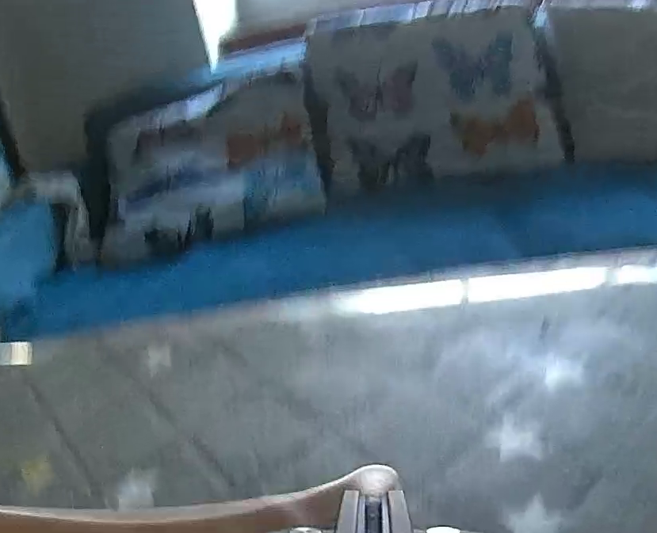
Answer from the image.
(1) From the camera, how far is the point at (189,394)? Reply in plain English.
Solution: I'd estimate 0.31 meters.
(2) The point at (588,83) is how far from the camera? Reply in plain English.
Solution: That's 1.41 meters.
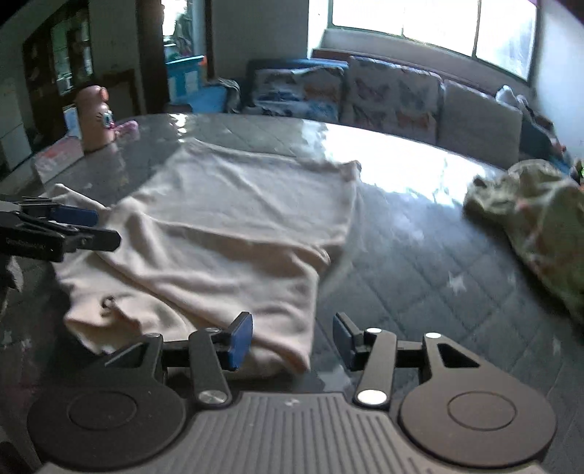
(3) From the camera, how far is the point at (490,95)? Reply in plain English.
Solution: I'd estimate 1.55 meters.
(4) The point at (307,32) is how far from the camera? Reply in plain English.
Solution: That's 1.47 meters.
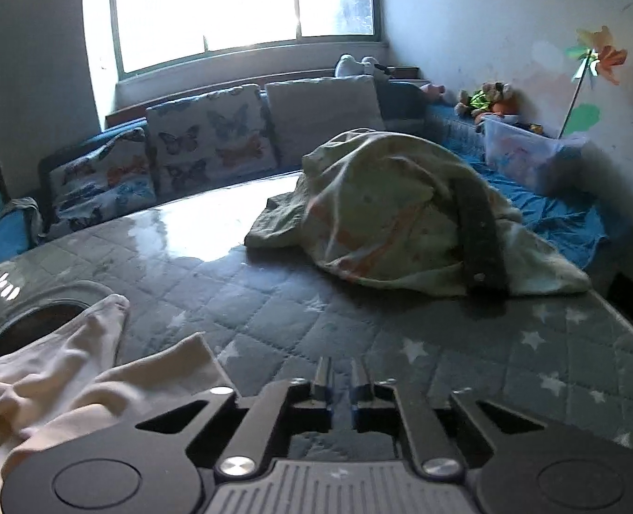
(5) From the camera, how far is the point at (264,356)? Reply in plain English.
Solution: I'd estimate 0.26 meters.
(6) The point at (360,436) is how far from the camera? Reply in plain English.
Solution: That's 0.19 meters.
